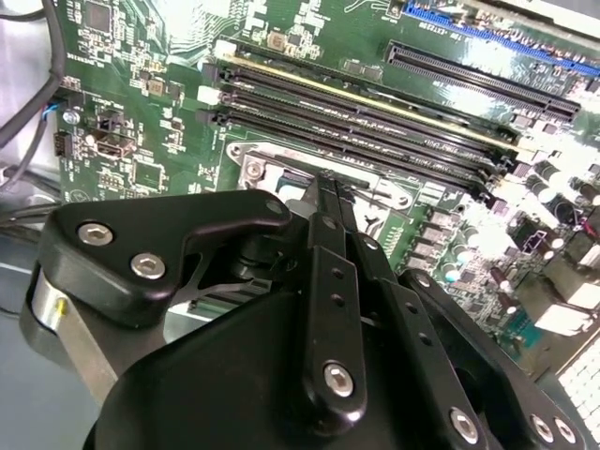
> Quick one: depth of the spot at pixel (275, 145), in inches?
7.6 in
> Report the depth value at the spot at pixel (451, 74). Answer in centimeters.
16.3 cm
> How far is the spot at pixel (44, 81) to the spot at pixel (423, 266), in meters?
0.234 m
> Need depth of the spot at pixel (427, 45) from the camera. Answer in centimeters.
16.4 cm
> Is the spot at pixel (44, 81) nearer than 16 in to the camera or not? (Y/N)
Y
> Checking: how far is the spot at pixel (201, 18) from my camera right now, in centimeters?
16.6 cm
